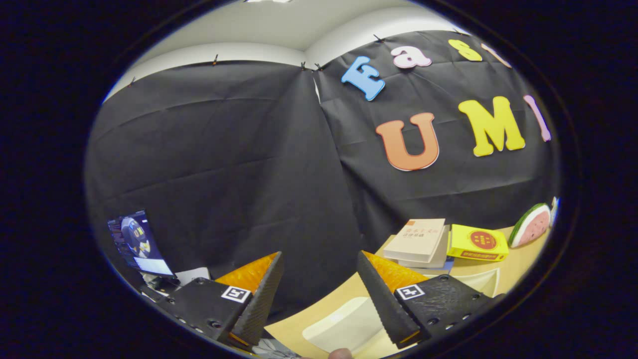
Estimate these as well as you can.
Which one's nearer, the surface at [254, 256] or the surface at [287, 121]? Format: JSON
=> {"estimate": "surface at [254, 256]"}
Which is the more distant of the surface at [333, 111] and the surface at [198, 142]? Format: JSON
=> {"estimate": "surface at [333, 111]"}
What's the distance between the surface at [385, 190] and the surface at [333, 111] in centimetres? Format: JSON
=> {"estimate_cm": 65.5}
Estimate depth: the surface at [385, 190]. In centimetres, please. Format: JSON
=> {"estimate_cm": 85.2}
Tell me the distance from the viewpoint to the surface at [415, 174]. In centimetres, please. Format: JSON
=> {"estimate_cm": 72.9}
